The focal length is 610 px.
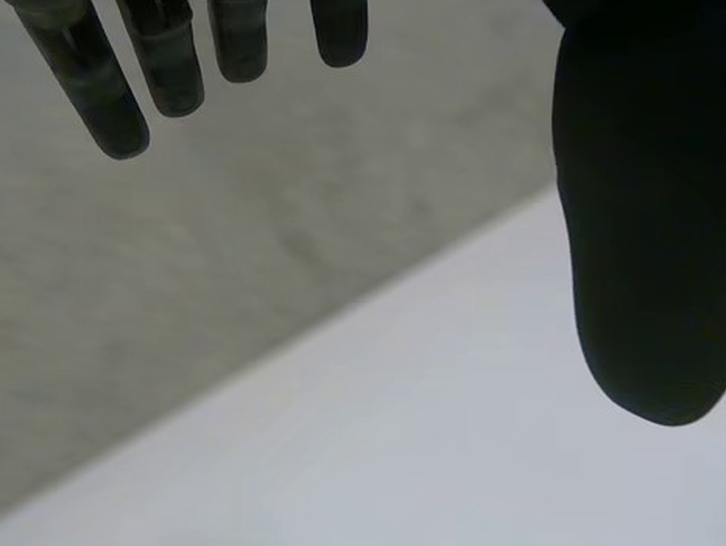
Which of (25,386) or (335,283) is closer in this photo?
(25,386)

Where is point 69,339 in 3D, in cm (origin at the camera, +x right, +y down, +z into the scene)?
(-30.0, 6.8, 61.8)

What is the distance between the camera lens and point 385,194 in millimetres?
798

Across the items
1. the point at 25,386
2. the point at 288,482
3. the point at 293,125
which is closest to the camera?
the point at 288,482

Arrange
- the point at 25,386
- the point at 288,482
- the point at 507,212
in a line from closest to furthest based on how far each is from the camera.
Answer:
the point at 288,482
the point at 25,386
the point at 507,212

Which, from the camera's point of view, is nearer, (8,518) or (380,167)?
(8,518)

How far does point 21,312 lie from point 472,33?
65.4 centimetres

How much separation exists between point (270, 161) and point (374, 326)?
22.7 cm

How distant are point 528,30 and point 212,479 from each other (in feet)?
2.43

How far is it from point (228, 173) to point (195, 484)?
0.33 m

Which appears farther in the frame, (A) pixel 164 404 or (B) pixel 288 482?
(A) pixel 164 404

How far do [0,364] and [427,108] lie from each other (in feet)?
1.91

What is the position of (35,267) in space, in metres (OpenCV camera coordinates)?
(-0.321, -0.005, 0.594)

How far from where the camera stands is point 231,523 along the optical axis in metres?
0.49

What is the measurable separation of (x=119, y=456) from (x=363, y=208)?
405mm

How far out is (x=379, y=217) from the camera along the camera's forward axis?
0.80 metres

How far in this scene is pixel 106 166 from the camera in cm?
61.4

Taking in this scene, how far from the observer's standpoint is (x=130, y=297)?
64.4 centimetres

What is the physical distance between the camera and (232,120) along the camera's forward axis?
2.227ft

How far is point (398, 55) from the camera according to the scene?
0.78 metres

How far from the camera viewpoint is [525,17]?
2.903 ft

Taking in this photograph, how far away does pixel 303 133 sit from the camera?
725mm

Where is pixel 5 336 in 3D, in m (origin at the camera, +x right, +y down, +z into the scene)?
(-0.348, 0.061, 0.588)
